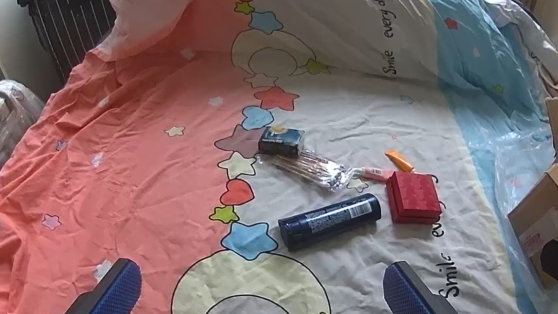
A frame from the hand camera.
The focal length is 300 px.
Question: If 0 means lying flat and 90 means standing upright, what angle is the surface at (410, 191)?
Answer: 1°

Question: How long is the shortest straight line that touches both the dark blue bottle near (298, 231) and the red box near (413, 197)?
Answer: 0.9 inches

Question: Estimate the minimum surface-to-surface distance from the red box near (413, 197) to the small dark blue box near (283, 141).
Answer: 5.4 inches

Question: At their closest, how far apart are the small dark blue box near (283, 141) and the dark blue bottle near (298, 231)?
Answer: 4.1 inches

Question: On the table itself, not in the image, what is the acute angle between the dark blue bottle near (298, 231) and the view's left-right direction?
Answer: 20°

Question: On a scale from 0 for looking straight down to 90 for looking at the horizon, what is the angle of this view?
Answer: 41°

